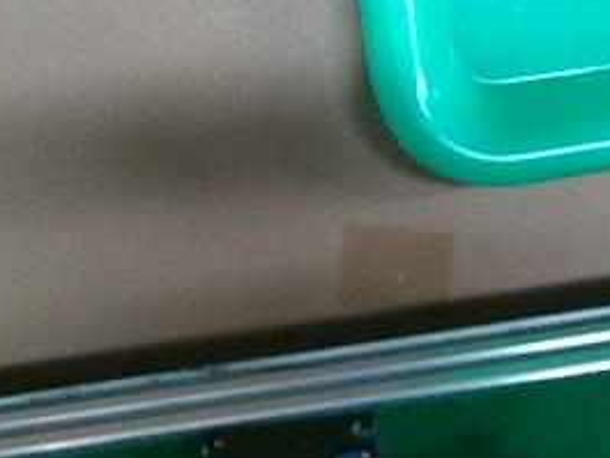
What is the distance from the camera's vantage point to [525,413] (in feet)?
0.563

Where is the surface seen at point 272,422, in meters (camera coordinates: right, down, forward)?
(-0.006, 0.037, 0.176)

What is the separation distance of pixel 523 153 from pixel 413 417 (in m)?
0.067

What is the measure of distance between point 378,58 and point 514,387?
0.077 m

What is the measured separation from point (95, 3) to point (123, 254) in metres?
0.064

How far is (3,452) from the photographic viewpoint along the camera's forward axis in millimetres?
179

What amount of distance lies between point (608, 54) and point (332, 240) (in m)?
0.085

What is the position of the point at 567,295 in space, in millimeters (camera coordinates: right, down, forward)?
(70, 18, 234)

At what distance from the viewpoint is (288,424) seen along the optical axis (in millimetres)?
175

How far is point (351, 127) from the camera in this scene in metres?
0.224

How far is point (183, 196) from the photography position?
0.231 m

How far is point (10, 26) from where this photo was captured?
0.730 ft

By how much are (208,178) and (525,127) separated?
8.1 centimetres

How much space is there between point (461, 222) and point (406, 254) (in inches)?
0.66

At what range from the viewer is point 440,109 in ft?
0.656

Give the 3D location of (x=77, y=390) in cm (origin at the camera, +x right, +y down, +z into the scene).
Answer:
(-4.8, 3.4, 19.6)

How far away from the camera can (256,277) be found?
0.774ft

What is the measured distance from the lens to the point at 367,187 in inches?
8.98
